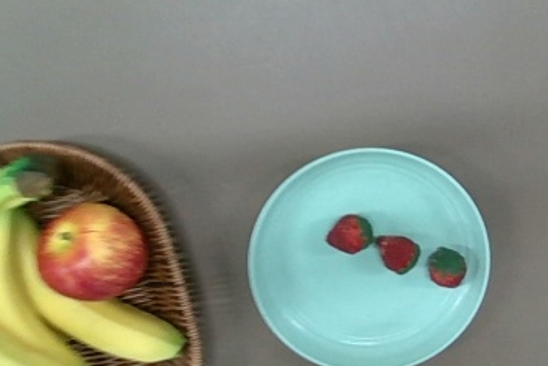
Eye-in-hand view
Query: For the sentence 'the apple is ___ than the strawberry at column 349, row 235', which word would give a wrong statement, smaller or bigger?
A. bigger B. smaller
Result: B
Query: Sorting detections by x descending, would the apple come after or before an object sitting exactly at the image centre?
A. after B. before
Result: A
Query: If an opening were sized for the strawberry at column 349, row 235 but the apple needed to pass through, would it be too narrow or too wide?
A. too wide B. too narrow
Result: B
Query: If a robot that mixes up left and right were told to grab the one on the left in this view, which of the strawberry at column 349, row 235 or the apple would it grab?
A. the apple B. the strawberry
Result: B
